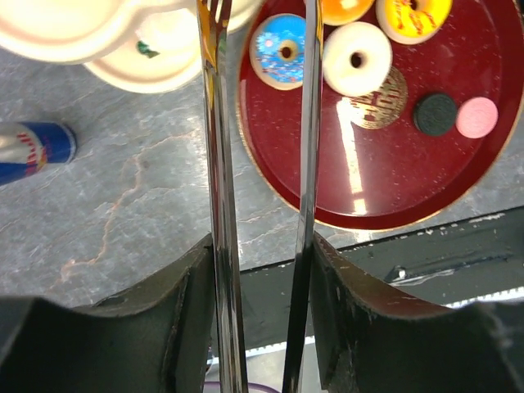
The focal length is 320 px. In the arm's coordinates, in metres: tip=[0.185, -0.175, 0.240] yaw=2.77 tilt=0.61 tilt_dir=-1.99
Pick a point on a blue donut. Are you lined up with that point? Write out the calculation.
Blue donut: at (284, 29)
Where the gripper would land if it went straight down: (258, 167)
Error right in the picture ≈ 0.026 m
Error up in the picture ≈ 0.134 m
Picture right, in the arm's axes = (cos(yaw), sin(yaw)) = (cos(2.77), sin(2.77)) = (-0.932, 0.363)
Picture up, in the arm's axes = (-sin(yaw), cos(yaw)) = (-0.363, -0.932)
Move = error right × picture right + error up × picture up = 0.026 × (-0.932, 0.363) + 0.134 × (-0.363, -0.932) = (-0.073, -0.115) m
Goal = tip + move = (0.185, -0.175) + (-0.073, -0.115) = (0.112, -0.290) m
Distance to move = √((-0.073)² + (-0.115)²) = 0.136 m
Lined up (within 0.02 m)? 0.136 ≥ 0.02, so no
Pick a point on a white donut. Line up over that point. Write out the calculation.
White donut: at (357, 49)
Where the gripper would land if it went straight down: (258, 167)
Error right in the picture ≈ 0.098 m
Error up in the picture ≈ 0.117 m
Picture right, in the arm's axes = (cos(yaw), sin(yaw)) = (cos(2.77), sin(2.77)) = (-0.932, 0.363)
Picture up, in the arm's axes = (-sin(yaw), cos(yaw)) = (-0.363, -0.932)
Move = error right × picture right + error up × picture up = 0.098 × (-0.932, 0.363) + 0.117 × (-0.363, -0.932) = (-0.134, -0.073) m
Goal = tip + move = (0.185, -0.175) + (-0.134, -0.073) = (0.051, -0.248) m
Distance to move = √((-0.134)² + (-0.073)²) = 0.153 m
Lined up before moving (within 0.02 m)? 0.153 ≥ 0.02, so no
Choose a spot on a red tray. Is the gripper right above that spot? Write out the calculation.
Red tray: at (386, 178)
Where the gripper would land if it went straight down: (258, 167)
Error right in the picture ≈ 0.152 m
Error up in the picture ≈ -0.018 m
Picture right, in the arm's axes = (cos(yaw), sin(yaw)) = (cos(2.77), sin(2.77)) = (-0.932, 0.363)
Picture up, in the arm's axes = (-sin(yaw), cos(yaw)) = (-0.363, -0.932)
Move = error right × picture right + error up × picture up = 0.152 × (-0.932, 0.363) + (-0.018) × (-0.363, -0.932) = (-0.135, 0.072) m
Goal = tip + move = (0.185, -0.175) + (-0.135, 0.072) = (0.050, -0.103) m
Distance to move = √((-0.135)² + 0.072²) = 0.153 m
Lined up (within 0.02 m)? 0.153 ≥ 0.02, so no
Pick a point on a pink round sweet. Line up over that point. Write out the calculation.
Pink round sweet: at (477, 116)
Where the gripper would land if it went straight down: (258, 167)
Error right in the picture ≈ 0.245 m
Error up in the picture ≈ 0.052 m
Picture right, in the arm's axes = (cos(yaw), sin(yaw)) = (cos(2.77), sin(2.77)) = (-0.932, 0.363)
Picture up, in the arm's axes = (-sin(yaw), cos(yaw)) = (-0.363, -0.932)
Move = error right × picture right + error up × picture up = 0.245 × (-0.932, 0.363) + 0.052 × (-0.363, -0.932) = (-0.247, 0.040) m
Goal = tip + move = (0.185, -0.175) + (-0.247, 0.040) = (-0.062, -0.135) m
Distance to move = √((-0.247)² + 0.040²) = 0.250 m
Lined up before moving (within 0.02 m)? 0.250 ≥ 0.02, so no
